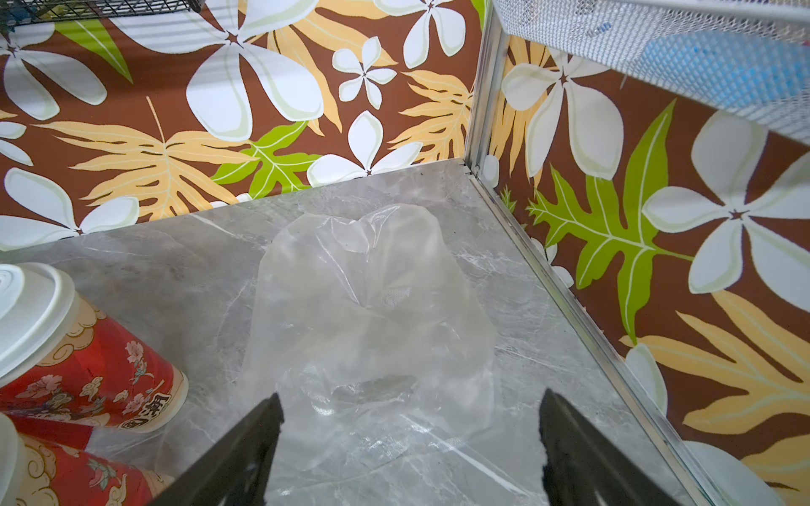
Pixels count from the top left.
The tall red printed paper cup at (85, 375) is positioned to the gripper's left.
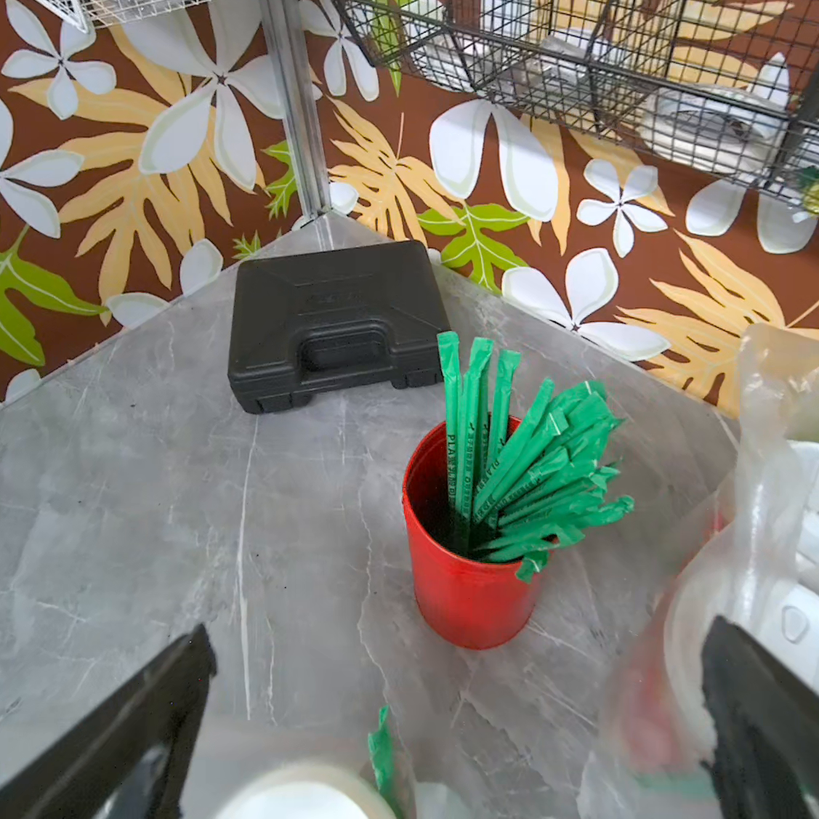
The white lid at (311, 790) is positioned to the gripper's left.
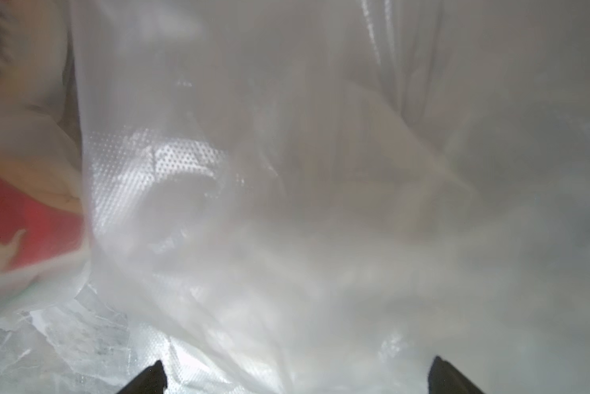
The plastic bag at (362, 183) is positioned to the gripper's right.
